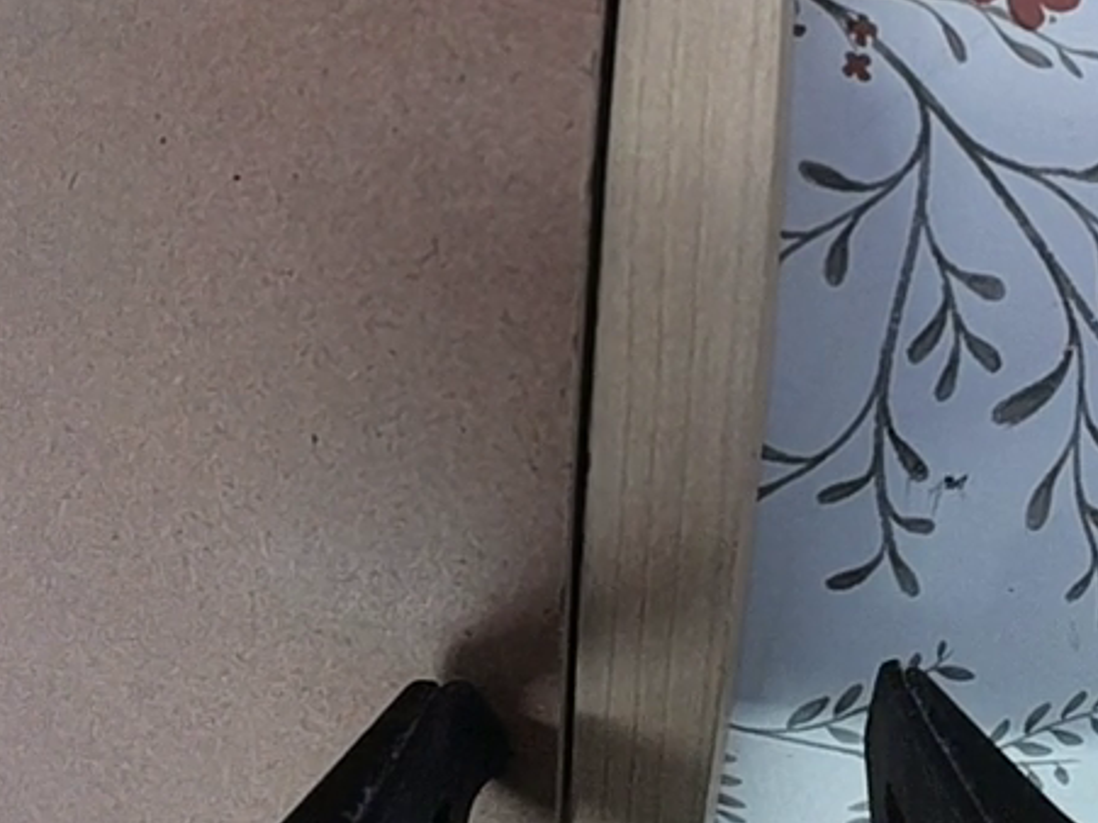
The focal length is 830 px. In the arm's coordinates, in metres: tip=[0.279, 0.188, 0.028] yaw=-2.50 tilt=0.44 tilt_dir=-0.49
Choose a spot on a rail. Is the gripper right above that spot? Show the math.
Rail: pixel (687, 249)
Spot straight below the gripper: (667, 711)
Error right in the picture ≈ 0.004 m
Error up in the picture ≈ 0.057 m
Picture right, in the arm's axes = (cos(yaw), sin(yaw)) = (cos(-2.50), sin(-2.50)) = (-0.801, -0.598)
Picture up, in the arm's axes = (-sin(yaw), cos(yaw)) = (0.598, -0.801)
Move = error right · picture right + error up · picture up = 0.004 · (-0.801, -0.598) + 0.057 · (0.598, -0.801) = (0.031, -0.048) m
New position = tip + move = (0.279, 0.188) + (0.031, -0.048) = (0.310, 0.140) m
Length of the move = √(0.031² + (-0.048)²) = 0.057 m
Lined up (within 0.02 m)? 0.057 ≥ 0.02, so no
